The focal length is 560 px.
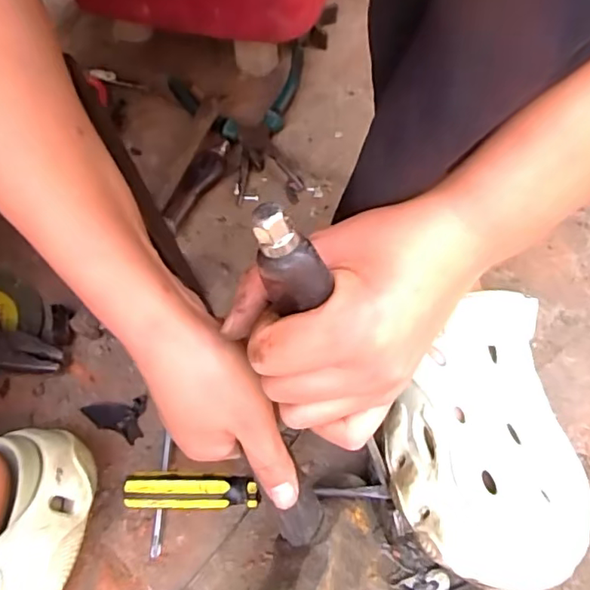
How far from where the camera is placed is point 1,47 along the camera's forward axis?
229 millimetres

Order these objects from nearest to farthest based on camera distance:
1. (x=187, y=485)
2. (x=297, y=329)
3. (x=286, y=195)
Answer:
(x=297, y=329) < (x=187, y=485) < (x=286, y=195)

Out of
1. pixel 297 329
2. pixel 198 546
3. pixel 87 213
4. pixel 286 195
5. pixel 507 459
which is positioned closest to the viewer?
pixel 297 329

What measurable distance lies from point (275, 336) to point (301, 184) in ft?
1.119

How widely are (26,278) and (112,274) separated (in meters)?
0.272

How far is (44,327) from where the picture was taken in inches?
18.28

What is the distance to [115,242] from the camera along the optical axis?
253mm

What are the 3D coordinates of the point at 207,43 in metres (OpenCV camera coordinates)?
(-0.104, -0.299, 0.668)

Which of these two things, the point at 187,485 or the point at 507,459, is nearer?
the point at 507,459

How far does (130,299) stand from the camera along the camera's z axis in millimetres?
255

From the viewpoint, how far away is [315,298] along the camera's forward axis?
22.1 cm

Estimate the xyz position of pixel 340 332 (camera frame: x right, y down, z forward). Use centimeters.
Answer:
(1.8, 1.4, 21.6)

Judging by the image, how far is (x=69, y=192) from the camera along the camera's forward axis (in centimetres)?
24.5

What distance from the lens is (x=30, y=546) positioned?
31.8 centimetres

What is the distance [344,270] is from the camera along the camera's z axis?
0.228 m

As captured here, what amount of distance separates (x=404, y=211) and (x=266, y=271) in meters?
0.072

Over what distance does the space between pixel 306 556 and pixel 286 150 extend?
1.253 ft

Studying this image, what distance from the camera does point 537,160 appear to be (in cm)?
23.6

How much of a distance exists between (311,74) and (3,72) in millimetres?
438

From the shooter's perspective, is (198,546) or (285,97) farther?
(285,97)

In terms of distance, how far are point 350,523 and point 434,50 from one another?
10.40 inches

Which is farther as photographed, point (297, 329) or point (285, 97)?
point (285, 97)

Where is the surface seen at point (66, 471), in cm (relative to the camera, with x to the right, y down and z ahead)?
(-14.2, 11.0, 34.8)
